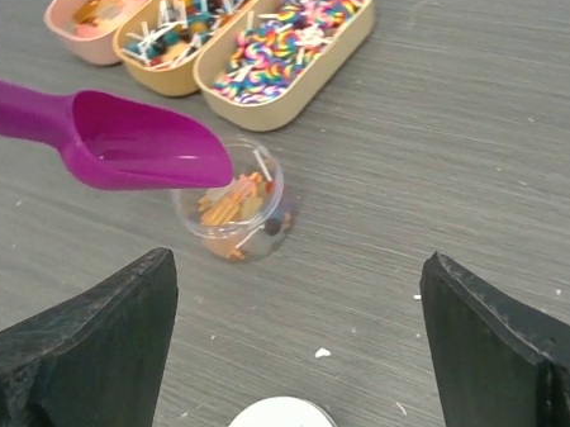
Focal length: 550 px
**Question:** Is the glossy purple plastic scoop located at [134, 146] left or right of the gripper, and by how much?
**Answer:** left 106 mm

